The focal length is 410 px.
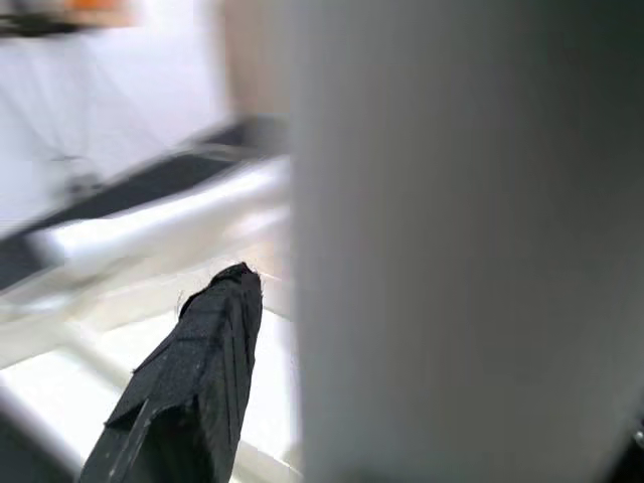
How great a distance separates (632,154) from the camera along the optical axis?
0.036m

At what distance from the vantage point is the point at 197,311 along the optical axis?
7.9cm

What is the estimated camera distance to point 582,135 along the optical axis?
0.035m

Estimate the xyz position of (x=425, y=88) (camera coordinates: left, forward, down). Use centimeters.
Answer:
(-0.9, 3.7, -1.3)

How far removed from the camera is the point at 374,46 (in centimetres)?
3.8

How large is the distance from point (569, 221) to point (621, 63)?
14 mm

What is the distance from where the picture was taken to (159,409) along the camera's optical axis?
59mm

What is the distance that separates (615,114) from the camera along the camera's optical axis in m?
0.034

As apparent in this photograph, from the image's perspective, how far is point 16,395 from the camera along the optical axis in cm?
24.8

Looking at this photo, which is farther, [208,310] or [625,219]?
[208,310]

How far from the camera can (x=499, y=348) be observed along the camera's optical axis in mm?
48

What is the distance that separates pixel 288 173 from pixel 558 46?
31 millimetres

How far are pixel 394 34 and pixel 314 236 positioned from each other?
0.082 feet

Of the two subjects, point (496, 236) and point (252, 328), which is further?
point (252, 328)

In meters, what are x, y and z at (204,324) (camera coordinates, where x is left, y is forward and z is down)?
(0.021, 0.072, 0.016)

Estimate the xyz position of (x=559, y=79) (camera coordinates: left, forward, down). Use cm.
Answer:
(-2.0, 3.4, -1.3)

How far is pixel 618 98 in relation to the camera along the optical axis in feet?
0.111

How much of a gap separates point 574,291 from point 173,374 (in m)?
0.055

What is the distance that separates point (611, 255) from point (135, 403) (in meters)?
0.079

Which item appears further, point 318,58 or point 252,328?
point 252,328
